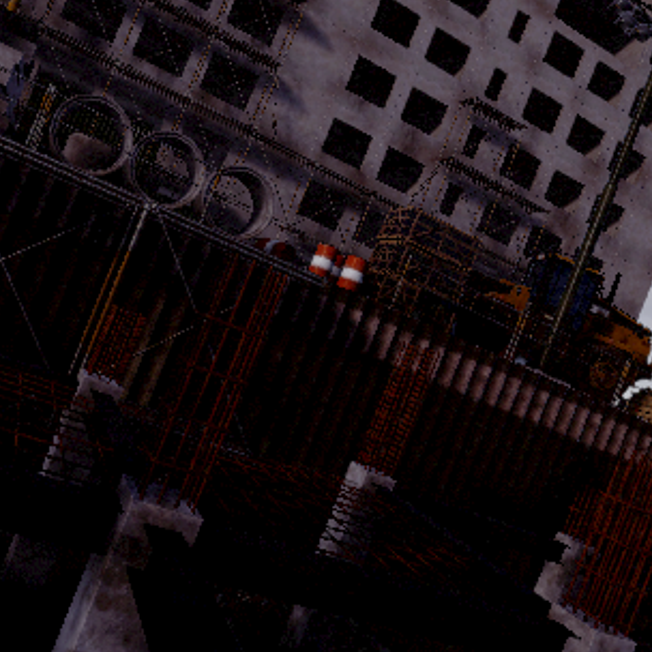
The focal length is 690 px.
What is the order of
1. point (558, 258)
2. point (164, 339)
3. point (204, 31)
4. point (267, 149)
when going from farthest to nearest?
point (267, 149)
point (204, 31)
point (558, 258)
point (164, 339)

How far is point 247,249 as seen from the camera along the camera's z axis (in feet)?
47.1

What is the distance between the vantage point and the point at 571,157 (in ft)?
158

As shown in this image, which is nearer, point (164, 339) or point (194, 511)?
point (194, 511)

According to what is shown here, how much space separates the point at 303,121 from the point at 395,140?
6.18m

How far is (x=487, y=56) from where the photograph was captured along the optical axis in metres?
44.6

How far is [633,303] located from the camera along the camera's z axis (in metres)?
52.1

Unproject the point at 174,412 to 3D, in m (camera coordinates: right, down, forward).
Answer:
(-1.21, 0.67, 5.28)

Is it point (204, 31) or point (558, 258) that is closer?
point (558, 258)

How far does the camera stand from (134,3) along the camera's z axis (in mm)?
35423

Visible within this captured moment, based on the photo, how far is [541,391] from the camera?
746 inches

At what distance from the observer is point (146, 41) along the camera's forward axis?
41.1 meters

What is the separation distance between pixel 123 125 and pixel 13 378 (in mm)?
6619

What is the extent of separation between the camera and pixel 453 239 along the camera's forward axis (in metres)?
18.2

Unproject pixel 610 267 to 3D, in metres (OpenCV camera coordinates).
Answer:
(19.74, -4.32, 50.79)

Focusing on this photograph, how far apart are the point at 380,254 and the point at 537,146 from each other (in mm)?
32853

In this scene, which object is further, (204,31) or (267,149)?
(267,149)

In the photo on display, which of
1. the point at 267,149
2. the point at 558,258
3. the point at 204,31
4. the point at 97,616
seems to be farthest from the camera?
the point at 267,149

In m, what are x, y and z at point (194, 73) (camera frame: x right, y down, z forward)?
(-7.42, -13.96, 36.93)

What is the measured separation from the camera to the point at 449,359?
17699mm

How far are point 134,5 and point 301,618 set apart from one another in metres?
33.8

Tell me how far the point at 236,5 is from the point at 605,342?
3088 cm

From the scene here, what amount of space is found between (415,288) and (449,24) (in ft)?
103
